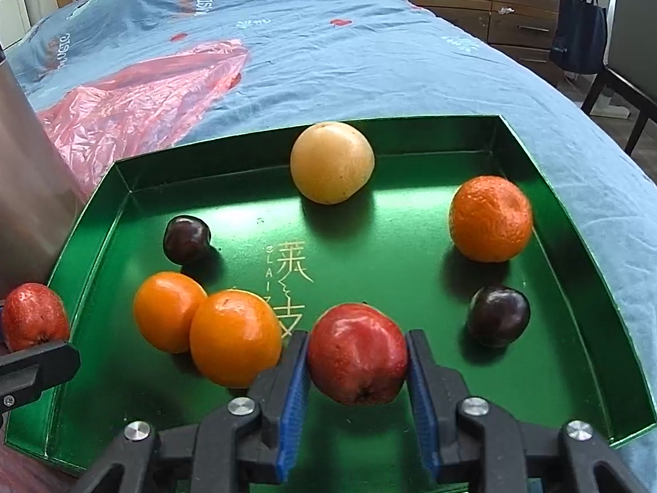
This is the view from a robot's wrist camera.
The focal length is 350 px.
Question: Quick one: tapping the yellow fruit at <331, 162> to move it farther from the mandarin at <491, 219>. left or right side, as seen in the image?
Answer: right

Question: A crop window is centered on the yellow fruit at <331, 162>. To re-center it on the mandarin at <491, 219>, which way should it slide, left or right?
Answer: right

